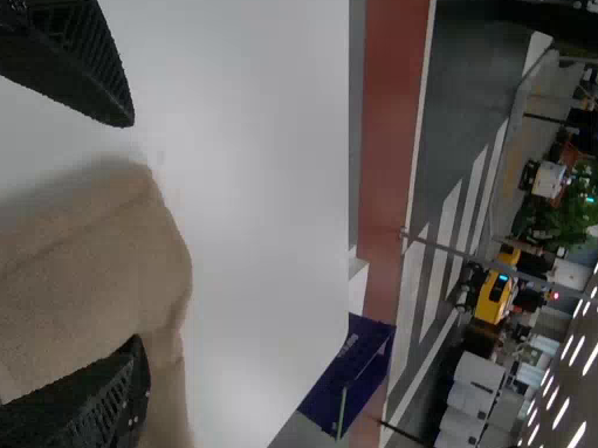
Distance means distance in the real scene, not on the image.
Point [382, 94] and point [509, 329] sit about 7.6 m from each other.
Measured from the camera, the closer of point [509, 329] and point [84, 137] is point [84, 137].
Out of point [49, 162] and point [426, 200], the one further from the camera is point [426, 200].
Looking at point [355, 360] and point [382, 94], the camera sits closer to point [355, 360].
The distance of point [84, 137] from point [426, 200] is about 4.0 m.
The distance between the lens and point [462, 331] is 8.9 m.
